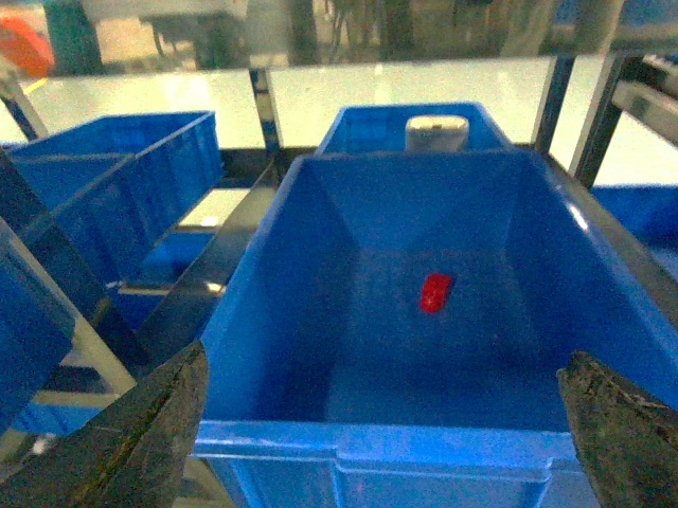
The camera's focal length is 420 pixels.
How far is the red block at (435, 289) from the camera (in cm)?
61.5
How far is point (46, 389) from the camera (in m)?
0.520
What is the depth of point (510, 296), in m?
0.612
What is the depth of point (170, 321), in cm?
56.9
